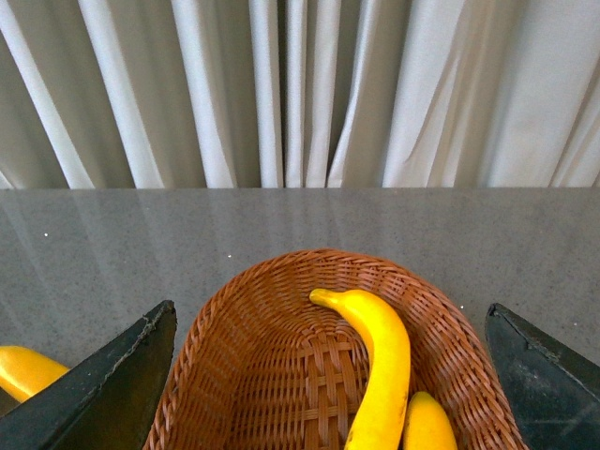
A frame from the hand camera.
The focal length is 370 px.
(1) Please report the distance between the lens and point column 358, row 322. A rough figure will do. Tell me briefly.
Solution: Close to 0.35 metres.
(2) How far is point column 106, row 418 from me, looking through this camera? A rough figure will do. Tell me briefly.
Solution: Its depth is about 0.07 metres.
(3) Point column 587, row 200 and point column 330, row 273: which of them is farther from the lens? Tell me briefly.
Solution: Looks like point column 587, row 200.
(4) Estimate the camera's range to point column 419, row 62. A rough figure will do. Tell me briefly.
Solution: I'd estimate 0.52 metres.
